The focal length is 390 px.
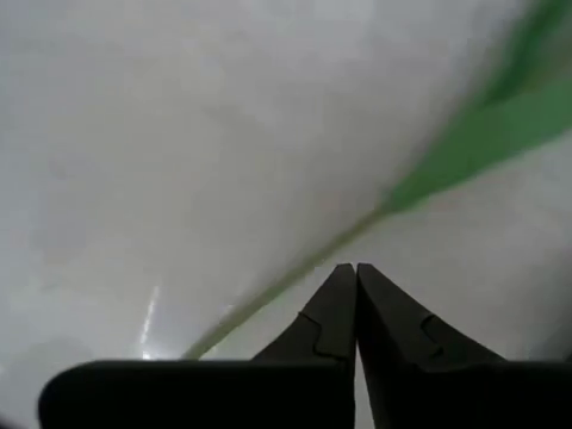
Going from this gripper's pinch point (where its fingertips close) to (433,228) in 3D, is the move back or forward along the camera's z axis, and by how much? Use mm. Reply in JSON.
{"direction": "forward", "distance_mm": 37}

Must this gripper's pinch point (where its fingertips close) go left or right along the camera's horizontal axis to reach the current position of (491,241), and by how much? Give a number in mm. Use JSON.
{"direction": "right", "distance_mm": 59}

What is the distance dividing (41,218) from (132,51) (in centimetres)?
8.9

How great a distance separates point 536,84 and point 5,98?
0.673 ft

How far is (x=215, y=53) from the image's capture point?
0.144 metres

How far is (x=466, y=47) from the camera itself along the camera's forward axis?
0.409ft

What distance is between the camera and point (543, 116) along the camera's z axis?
122 mm

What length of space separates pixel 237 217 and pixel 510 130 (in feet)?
0.356

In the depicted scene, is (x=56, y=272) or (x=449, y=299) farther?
(x=56, y=272)

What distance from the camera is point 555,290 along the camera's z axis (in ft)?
0.465

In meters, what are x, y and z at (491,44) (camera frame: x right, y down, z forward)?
(0.069, -0.057, 0.123)

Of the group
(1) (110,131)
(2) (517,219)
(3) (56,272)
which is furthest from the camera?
(3) (56,272)

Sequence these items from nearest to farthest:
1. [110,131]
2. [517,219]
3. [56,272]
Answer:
[517,219], [110,131], [56,272]

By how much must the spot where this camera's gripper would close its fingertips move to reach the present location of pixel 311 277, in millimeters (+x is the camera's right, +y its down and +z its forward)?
(-9, 8, 55)

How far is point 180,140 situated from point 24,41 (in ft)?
0.235

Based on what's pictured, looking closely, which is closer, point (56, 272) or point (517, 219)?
point (517, 219)

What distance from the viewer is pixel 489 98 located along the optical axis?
0.418 ft

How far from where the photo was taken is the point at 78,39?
154mm

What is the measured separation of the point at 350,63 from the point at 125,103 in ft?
0.294

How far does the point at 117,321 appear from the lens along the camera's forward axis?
192 millimetres

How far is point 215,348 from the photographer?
0.185 m

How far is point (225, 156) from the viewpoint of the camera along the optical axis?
0.509 feet

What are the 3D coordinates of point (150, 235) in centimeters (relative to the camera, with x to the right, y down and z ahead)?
(-5.9, 0.9, 17.3)

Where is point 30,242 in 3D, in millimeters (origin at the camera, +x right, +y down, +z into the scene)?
(-119, 13, 189)

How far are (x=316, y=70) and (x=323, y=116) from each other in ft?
0.053

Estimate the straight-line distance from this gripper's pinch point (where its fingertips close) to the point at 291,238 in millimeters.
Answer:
55

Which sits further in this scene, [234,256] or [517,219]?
[234,256]
